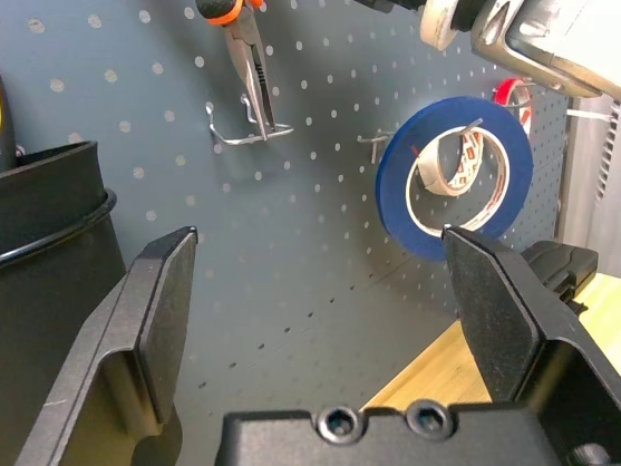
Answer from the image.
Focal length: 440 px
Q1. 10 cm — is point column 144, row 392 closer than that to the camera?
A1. Yes

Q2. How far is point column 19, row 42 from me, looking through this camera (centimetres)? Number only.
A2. 17.2

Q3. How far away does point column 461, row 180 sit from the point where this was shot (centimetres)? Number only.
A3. 41.6

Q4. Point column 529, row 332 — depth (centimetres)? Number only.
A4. 8.4

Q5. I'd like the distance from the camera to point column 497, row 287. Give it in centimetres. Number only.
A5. 9.8

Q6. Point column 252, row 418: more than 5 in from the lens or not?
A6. No

